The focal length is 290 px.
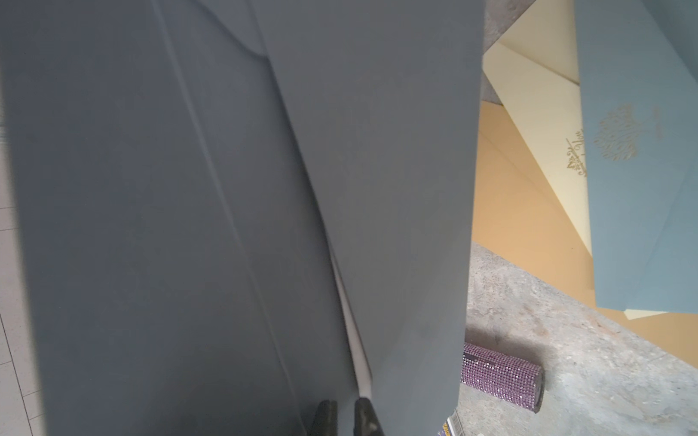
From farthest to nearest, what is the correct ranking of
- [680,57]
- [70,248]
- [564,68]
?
[564,68] > [680,57] > [70,248]

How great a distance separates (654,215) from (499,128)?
0.119m

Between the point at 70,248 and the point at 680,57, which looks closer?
the point at 70,248

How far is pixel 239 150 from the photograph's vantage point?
0.064m

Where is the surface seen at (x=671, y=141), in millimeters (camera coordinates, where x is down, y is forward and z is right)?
(-43, 187, 198)

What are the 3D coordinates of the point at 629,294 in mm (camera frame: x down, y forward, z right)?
(52, 209, 202)

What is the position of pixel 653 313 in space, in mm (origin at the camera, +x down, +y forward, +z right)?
(63, 202, 214)

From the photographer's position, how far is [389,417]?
0.398 feet

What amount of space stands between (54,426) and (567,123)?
0.968ft

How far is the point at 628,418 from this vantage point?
0.220 meters

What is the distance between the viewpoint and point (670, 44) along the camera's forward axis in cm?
18.4

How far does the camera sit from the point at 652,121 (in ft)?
0.631

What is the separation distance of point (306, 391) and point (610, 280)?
244 mm

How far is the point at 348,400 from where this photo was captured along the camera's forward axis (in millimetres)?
101

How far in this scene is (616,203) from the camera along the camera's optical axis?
20.8cm

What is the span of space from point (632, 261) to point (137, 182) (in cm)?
28.5

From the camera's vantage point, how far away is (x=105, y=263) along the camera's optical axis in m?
0.052

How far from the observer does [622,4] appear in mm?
197

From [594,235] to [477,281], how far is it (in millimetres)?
104

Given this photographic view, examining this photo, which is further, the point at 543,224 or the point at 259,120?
the point at 543,224

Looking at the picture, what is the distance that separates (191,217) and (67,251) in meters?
0.020

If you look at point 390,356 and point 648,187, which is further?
point 648,187

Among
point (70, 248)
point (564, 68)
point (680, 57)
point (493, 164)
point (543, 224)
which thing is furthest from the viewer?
point (493, 164)
